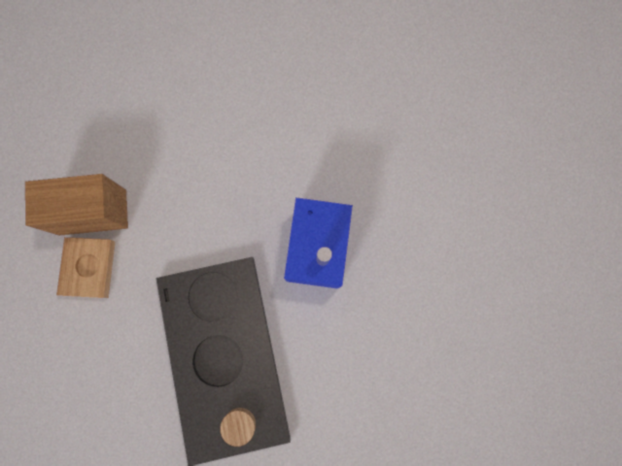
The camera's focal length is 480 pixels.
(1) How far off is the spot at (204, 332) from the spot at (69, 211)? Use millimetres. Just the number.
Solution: 173
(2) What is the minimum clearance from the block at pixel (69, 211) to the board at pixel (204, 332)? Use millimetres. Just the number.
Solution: 64
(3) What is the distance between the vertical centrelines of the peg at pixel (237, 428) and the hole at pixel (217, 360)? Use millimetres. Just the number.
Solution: 65
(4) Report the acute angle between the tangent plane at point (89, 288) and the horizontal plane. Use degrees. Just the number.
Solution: 0
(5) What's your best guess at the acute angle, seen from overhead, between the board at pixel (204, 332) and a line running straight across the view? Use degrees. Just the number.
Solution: 77
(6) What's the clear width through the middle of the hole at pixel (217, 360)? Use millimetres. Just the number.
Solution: 51
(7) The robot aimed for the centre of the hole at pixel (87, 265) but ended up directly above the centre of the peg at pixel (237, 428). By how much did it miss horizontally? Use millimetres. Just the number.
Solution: 224
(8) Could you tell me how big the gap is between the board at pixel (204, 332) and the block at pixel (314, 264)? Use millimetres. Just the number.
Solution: 28
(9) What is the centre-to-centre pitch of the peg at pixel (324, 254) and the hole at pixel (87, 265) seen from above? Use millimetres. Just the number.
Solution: 241
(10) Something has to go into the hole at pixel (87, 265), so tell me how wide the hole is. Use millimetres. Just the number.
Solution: 24
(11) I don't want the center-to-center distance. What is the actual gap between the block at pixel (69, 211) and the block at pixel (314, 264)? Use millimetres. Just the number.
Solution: 175
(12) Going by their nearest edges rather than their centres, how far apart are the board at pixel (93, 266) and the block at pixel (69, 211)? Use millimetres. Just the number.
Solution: 4
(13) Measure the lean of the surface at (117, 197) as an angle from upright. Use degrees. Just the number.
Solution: 0
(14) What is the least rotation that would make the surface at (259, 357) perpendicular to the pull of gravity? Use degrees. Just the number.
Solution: 0
